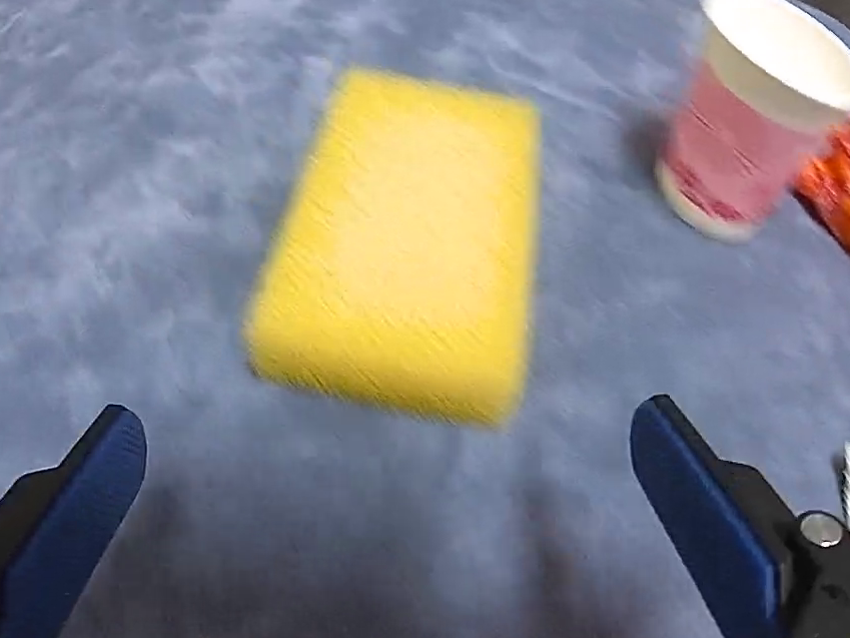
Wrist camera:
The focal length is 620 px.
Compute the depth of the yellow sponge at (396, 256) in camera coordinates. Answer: 17.7 centimetres
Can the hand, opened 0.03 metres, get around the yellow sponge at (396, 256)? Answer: no
